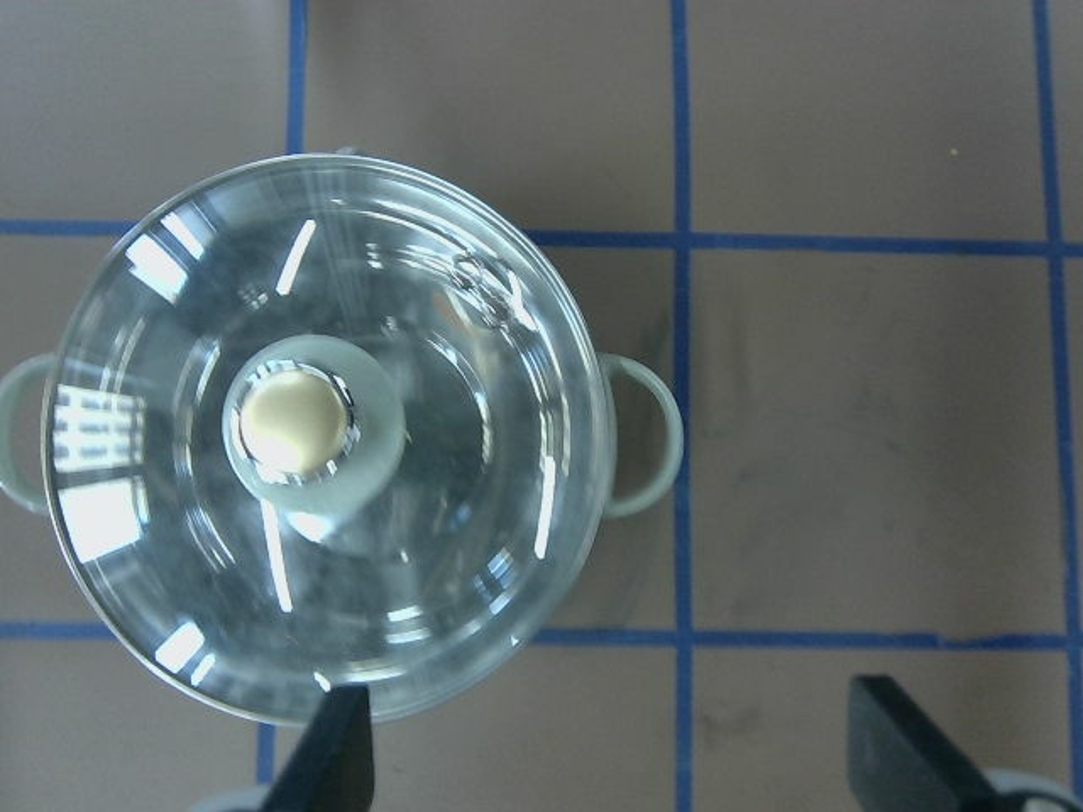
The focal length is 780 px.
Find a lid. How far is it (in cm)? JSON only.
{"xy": [329, 432], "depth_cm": 29.1}
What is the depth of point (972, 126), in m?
0.497
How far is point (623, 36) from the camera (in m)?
0.492
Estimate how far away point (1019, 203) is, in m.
0.494
